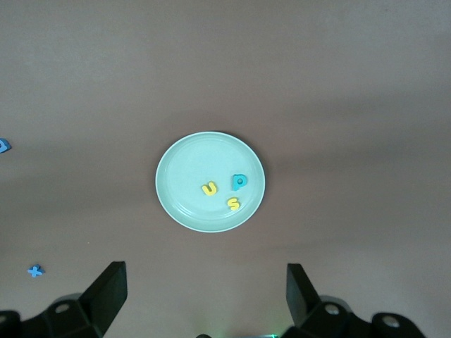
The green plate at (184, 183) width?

7.8 in

